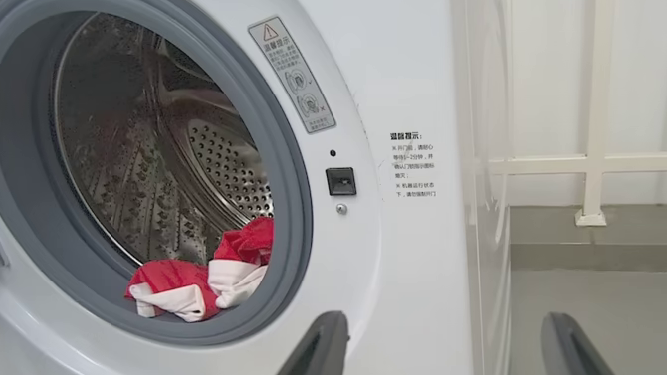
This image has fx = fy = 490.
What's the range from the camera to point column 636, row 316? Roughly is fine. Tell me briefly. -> It's about 35 inches away.
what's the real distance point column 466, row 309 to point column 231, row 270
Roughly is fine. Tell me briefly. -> roughly 11 inches
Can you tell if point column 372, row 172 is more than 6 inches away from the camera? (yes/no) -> Yes.
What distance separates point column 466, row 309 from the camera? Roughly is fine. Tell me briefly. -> Around 15 inches.
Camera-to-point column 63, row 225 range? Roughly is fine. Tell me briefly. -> Its depth is about 23 inches.
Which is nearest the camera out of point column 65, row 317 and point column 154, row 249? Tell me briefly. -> Point column 65, row 317, I think.
